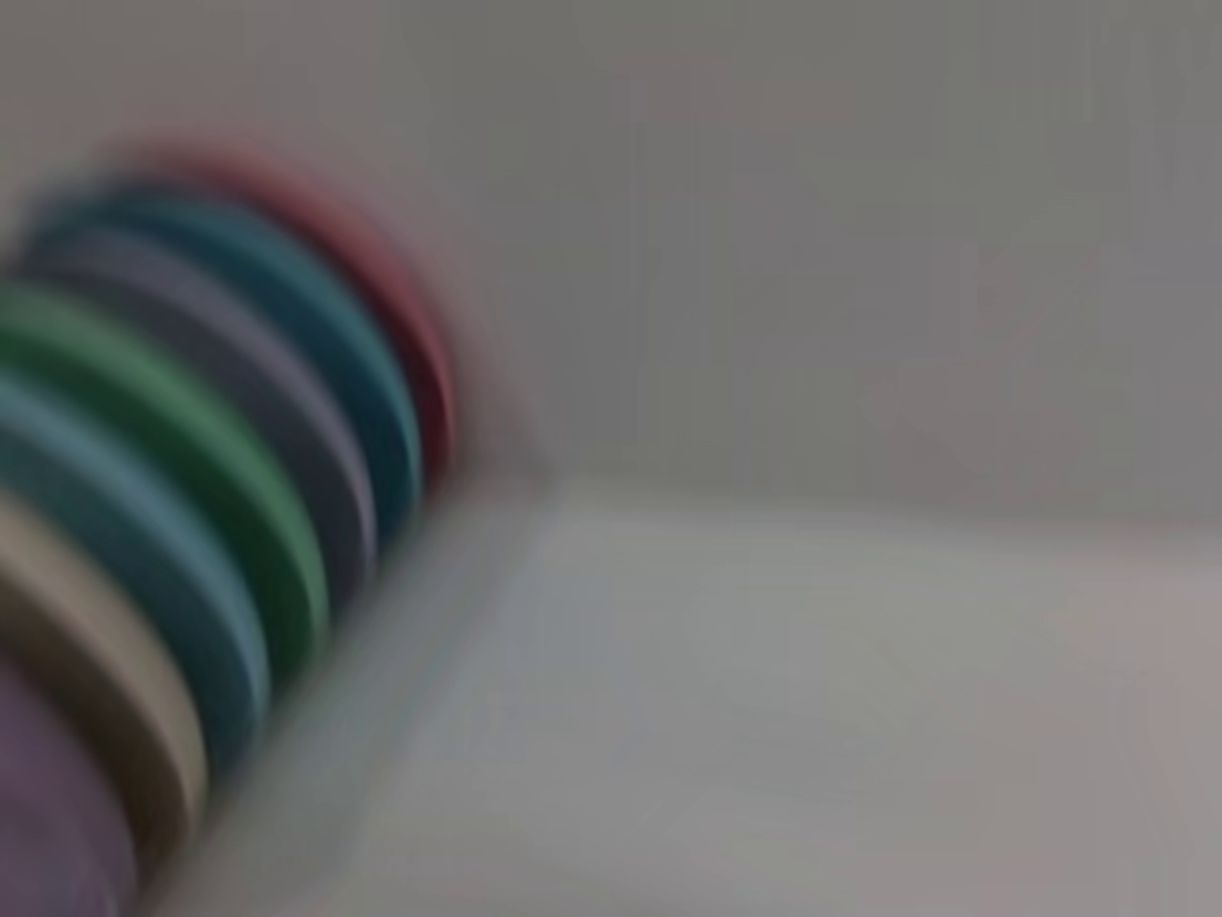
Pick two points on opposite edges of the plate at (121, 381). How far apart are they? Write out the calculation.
Actual size: about 15.4 cm
Opposite edges: (31, 285), (326, 631)
Size in pixels = sqrt((326 - 31)^2 + (631 - 285)^2) = 455 px
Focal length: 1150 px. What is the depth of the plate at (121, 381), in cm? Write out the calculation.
Distance = focal length * actual size / size in pixels = 1150 * 15.4 / 455 = 38.9 cm
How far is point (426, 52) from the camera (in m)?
0.38
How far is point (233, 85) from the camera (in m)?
0.42
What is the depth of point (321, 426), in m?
0.40
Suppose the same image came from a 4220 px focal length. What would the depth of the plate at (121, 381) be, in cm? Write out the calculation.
Distance = focal length * actual size / size in pixels = 4220 * 15.4 / 455 = 142.8 cm
